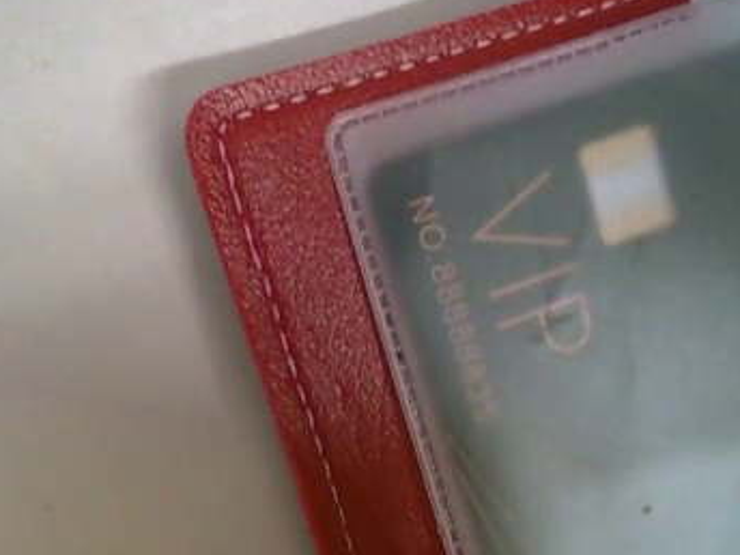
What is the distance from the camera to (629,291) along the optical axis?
0.324ft

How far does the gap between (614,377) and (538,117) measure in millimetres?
31

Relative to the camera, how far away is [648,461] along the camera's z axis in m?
0.101

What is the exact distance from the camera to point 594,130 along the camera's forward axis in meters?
0.098

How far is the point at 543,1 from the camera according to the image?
0.321 feet

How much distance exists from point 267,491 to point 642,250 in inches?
1.99

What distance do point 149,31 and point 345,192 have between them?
0.027 m

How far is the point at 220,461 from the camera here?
3.62 inches

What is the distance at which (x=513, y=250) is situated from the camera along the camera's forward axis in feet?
0.312

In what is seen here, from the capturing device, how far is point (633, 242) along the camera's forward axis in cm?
9.9

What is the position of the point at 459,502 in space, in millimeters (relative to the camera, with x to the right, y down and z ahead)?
(10, 25, 94)

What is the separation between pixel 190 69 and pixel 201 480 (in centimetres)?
4.4

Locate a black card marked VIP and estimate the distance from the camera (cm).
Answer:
(618, 315), 9.9 cm

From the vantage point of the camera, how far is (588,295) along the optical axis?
0.320 feet

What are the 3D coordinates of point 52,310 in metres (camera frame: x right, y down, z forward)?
(-0.033, 0.003, 0.086)
